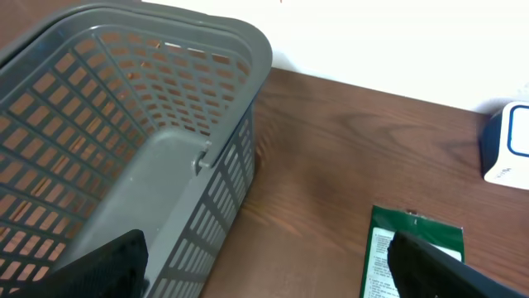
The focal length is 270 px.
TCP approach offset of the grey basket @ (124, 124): 36.3 cm
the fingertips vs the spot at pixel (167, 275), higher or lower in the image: Higher
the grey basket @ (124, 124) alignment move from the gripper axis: Left by 24.7 cm, down by 9.3 cm
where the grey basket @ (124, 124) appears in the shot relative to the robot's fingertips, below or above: Above
